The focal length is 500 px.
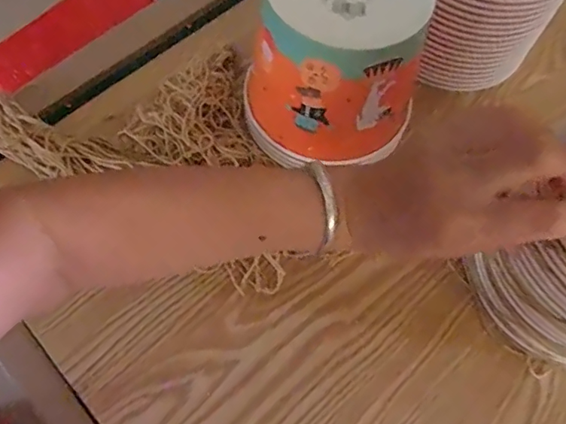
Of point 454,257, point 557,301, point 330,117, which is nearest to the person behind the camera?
point 557,301

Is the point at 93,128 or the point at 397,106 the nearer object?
the point at 397,106

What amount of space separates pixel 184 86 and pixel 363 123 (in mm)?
177

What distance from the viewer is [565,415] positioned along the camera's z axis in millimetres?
412

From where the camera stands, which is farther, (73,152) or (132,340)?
(73,152)

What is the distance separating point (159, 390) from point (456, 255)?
27.4 centimetres

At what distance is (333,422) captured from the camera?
0.401 metres

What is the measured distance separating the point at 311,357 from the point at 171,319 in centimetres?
11.9

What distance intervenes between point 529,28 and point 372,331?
319 millimetres

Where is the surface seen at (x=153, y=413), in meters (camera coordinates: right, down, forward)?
(-0.100, 0.153, 0.398)

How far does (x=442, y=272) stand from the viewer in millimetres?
452

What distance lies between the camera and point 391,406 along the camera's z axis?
0.408m

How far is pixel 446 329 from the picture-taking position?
0.434m

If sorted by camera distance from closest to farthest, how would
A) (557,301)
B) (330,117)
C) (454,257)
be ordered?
1. (557,301)
2. (330,117)
3. (454,257)

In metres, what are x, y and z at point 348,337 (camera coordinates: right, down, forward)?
(0.053, 0.101, 0.427)

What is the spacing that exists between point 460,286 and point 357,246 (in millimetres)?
93

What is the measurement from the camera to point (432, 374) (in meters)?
0.418

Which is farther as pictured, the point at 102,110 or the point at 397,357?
the point at 102,110

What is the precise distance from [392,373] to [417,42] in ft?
0.845

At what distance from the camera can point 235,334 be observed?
16.66 inches

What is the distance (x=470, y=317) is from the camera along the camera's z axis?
17.30 inches

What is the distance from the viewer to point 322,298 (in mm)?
437

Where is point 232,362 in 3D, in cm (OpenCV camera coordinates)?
(-4.1, 11.9, 41.5)
